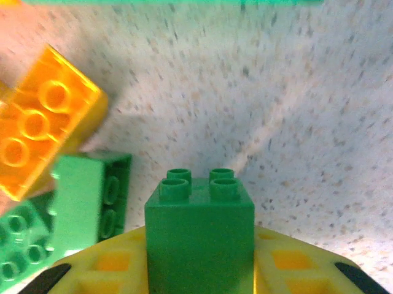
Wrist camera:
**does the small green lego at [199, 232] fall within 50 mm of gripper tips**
yes

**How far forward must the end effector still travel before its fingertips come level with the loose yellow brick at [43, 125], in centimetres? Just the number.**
3

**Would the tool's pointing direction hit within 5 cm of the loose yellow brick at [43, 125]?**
no

